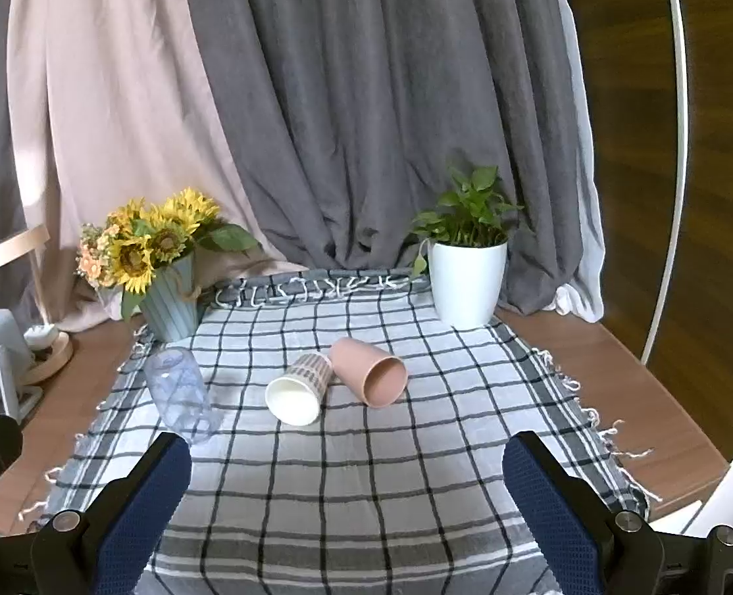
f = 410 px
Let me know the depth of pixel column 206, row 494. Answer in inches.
15.5 in
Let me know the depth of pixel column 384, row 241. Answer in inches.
31.4 in
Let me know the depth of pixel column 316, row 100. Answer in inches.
26.7 in
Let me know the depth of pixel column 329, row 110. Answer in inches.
27.7 in
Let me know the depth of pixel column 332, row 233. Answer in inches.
32.1 in
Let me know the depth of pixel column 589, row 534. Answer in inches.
2.4 in
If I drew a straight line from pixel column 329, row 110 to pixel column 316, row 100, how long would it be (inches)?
1.4 in
